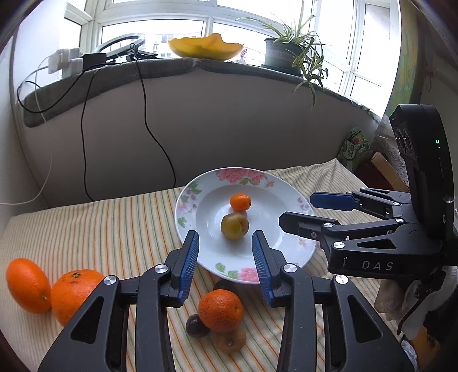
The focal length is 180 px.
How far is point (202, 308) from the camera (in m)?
0.11
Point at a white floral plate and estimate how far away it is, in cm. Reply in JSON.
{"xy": [266, 183], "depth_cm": 26.3}
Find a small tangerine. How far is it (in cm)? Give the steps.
Pixel: (241, 201)
Edges: (231, 207), (250, 197)
Apparent span = √((250 - 231)² + (207 - 197)²) = 21 px
Actual span ≈ 2.8 cm
Depth = focal length · actual span / apparent span = 180 · 2.8 / 21 = 24.0 cm
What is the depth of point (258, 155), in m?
0.53
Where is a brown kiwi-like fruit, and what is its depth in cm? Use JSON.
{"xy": [230, 340], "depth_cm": 10.6}
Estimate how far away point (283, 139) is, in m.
0.53
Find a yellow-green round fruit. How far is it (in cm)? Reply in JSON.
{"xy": [234, 225], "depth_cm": 18.8}
